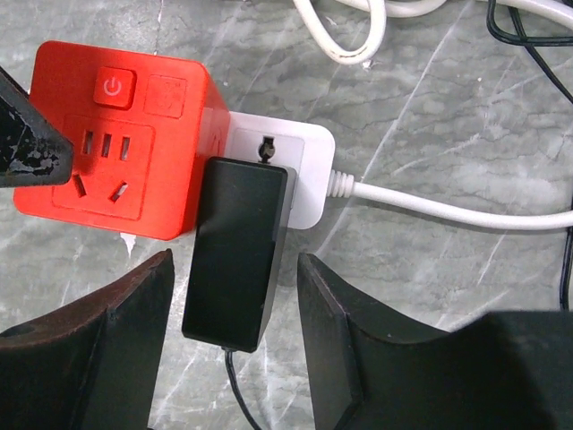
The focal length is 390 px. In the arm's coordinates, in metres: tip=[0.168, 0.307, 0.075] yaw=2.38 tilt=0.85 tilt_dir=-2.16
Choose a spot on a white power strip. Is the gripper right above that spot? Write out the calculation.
White power strip: pixel (305, 143)
Going straight down, the gripper lands at: (235, 261)
Error right in the picture ~ 0.025 m
Error up in the picture ~ 0.050 m
Picture right, in the arm's axes = (cos(yaw), sin(yaw)) = (cos(2.38), sin(2.38)) = (-0.724, 0.690)
Picture up, in the arm's axes = (-sin(yaw), cos(yaw)) = (-0.690, -0.724)
Move = error right * picture right + error up * picture up = 0.025 * (-0.724, 0.690) + 0.050 * (-0.690, -0.724) = (-0.053, -0.019) m
Goal = tip + move = (0.168, 0.307) + (-0.053, -0.019) = (0.115, 0.288) m
Distance to move = sqrt((-0.053)**2 + (-0.019)**2) = 0.056 m
Lined up (within 0.02 m)? 0.056 >= 0.02, so no
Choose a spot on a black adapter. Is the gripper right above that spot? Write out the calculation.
Black adapter: pixel (247, 188)
Going straight down, the gripper lands at: (235, 261)
Error right in the picture ~ 0.007 m
Error up in the picture ~ 0.027 m
Picture right, in the arm's axes = (cos(yaw), sin(yaw)) = (cos(2.38), sin(2.38)) = (-0.724, 0.690)
Picture up, in the arm's axes = (-sin(yaw), cos(yaw)) = (-0.690, -0.724)
Move = error right * picture right + error up * picture up = 0.007 * (-0.724, 0.690) + 0.027 * (-0.690, -0.724) = (-0.024, -0.015) m
Goal = tip + move = (0.168, 0.307) + (-0.024, -0.015) = (0.144, 0.292) m
Distance to move = sqrt((-0.024)**2 + (-0.015)**2) = 0.028 m
Lined up (within 0.02 m)? 0.028 >= 0.02, so no
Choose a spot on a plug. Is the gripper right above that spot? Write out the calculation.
Plug: pixel (133, 105)
Going straight down, the gripper lands at: (235, 261)
Error right in the picture ~ -0.027 m
Error up in the picture ~ 0.054 m
Picture right, in the arm's axes = (cos(yaw), sin(yaw)) = (cos(2.38), sin(2.38)) = (-0.724, 0.690)
Picture up, in the arm's axes = (-sin(yaw), cos(yaw)) = (-0.690, -0.724)
Move = error right * picture right + error up * picture up = -0.027 * (-0.724, 0.690) + 0.054 * (-0.690, -0.724) = (-0.018, -0.058) m
Goal = tip + move = (0.168, 0.307) + (-0.018, -0.058) = (0.150, 0.249) m
Distance to move = sqrt((-0.018)**2 + (-0.058)**2) = 0.061 m
Lined up (within 0.02 m)? 0.061 >= 0.02, so no
